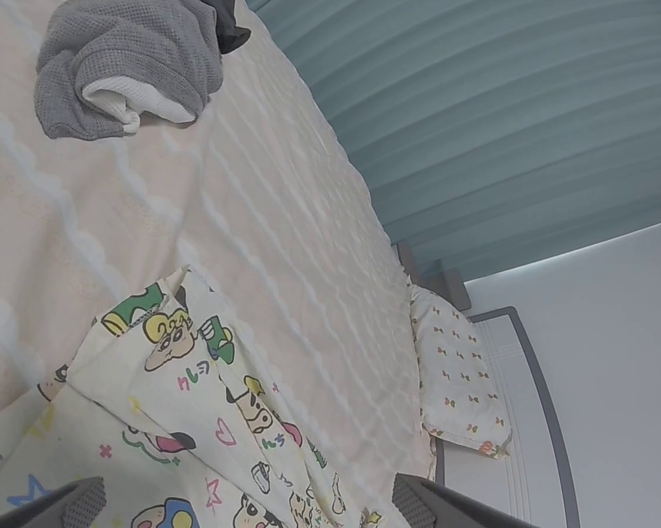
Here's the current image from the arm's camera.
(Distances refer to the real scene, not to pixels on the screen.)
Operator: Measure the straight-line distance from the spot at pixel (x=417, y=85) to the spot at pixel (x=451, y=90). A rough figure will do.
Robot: 6 inches.
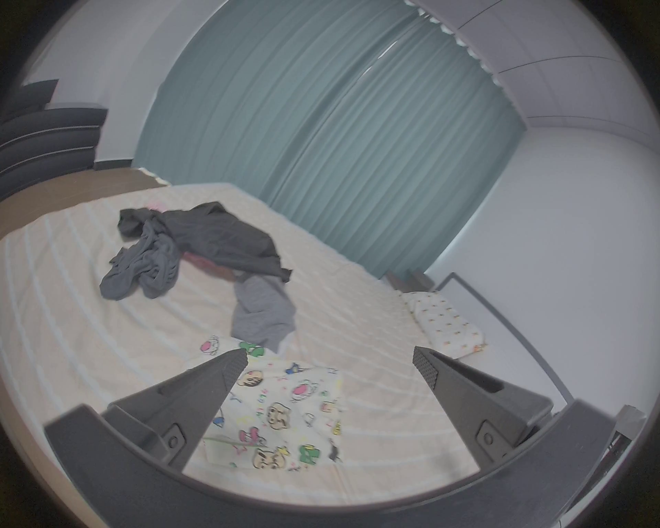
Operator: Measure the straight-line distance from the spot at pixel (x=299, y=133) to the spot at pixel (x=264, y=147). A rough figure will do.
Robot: 12 inches.
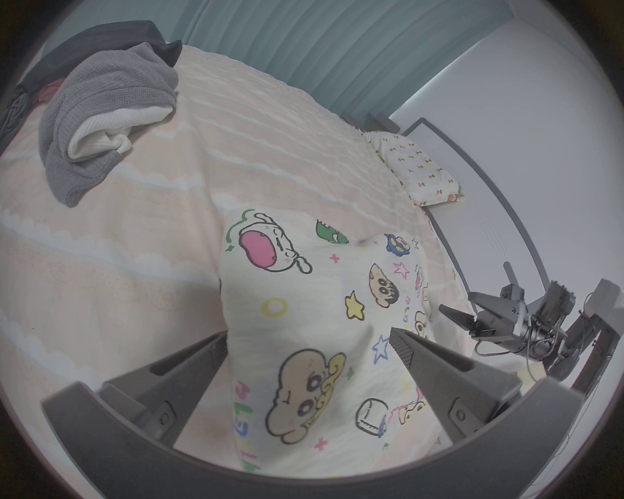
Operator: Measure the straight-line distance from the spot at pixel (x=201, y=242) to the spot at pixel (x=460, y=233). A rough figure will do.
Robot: 45 inches.
